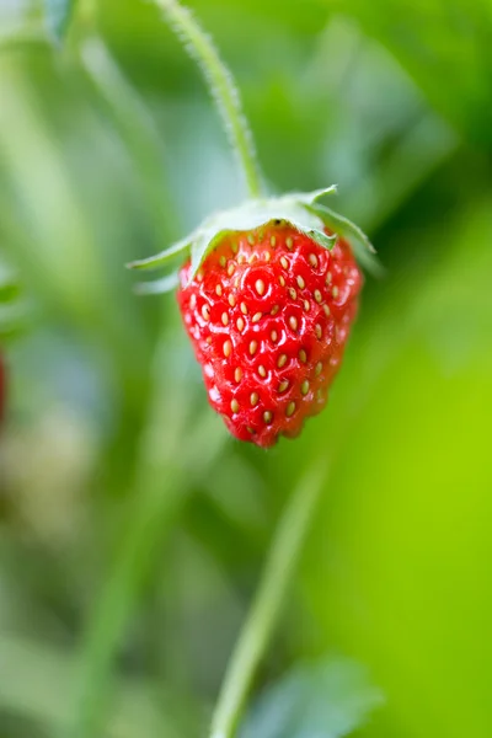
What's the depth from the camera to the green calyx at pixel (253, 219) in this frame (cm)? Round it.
About 13 centimetres.
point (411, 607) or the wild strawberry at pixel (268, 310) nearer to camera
The wild strawberry at pixel (268, 310).
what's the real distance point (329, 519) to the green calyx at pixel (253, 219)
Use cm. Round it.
About 7 centimetres.
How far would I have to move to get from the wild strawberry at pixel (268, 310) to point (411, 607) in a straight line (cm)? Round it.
About 5 centimetres.
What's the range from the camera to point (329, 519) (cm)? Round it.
About 19 centimetres.
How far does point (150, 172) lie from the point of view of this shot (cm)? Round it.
About 17 centimetres.
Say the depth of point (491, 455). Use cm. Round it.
About 16 centimetres.
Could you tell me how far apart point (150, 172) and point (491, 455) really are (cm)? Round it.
About 5 centimetres.
